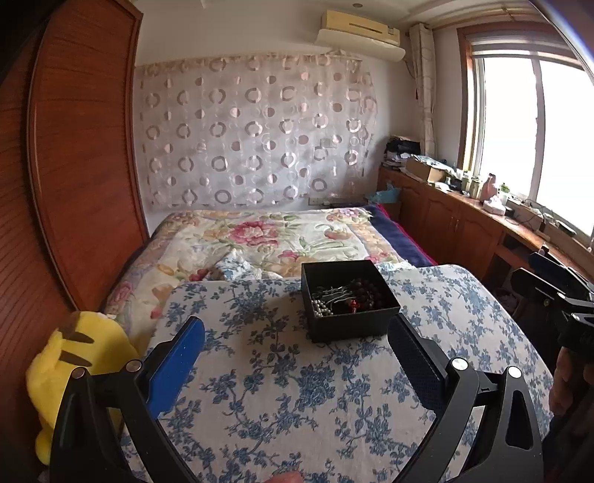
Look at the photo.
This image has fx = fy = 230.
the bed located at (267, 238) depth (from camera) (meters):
1.2
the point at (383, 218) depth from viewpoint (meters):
1.4
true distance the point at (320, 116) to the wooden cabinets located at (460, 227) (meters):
1.5
